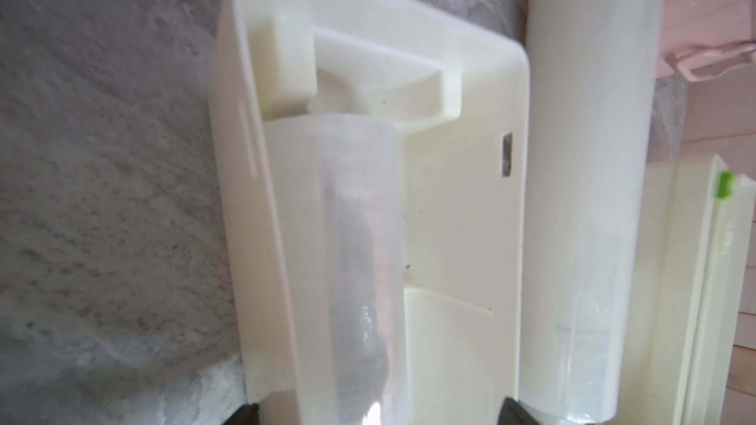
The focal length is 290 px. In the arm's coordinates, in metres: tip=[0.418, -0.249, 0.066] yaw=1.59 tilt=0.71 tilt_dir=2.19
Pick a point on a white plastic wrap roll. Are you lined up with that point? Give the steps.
White plastic wrap roll: at (591, 24)
Going straight down, the gripper lands at: (317, 357)
Error right in the picture ≈ 0.131 m
Error up in the picture ≈ 0.154 m
Picture right, in the arm's axes = (cos(yaw), sin(yaw)) = (cos(1.59), sin(1.59)) = (-0.019, 1.000)
Picture up, in the arm's axes = (-sin(yaw), cos(yaw)) = (-1.000, -0.019)
Move = error right * picture right + error up * picture up = 0.131 * (-0.019, 1.000) + 0.154 * (-1.000, -0.019) = (-0.156, 0.128) m
Goal = tip + move = (0.418, -0.249) + (-0.156, 0.128) = (0.262, -0.121) m
Distance to move = sqrt((-0.156)^2 + 0.128^2) = 0.202 m
Lined up (within 0.02 m)? 0.202 >= 0.02, so no
